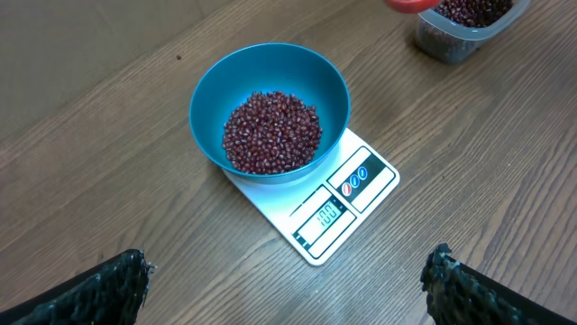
(1) How would you describe where the blue bowl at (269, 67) is, relative to the fingers, on all three gripper axes in cm? Write numbers in words.
Solution: Left by three centimetres; up by two centimetres; forward by thirty centimetres
(2) Sideways, where's the white scale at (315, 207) compared to the fingertips in cm? Write numbers in words.
Solution: Right by three centimetres
(3) tcp to the white scale along the approach axis, how far
Answer in cm. Write numbers in words.
Solution: Twenty-one centimetres
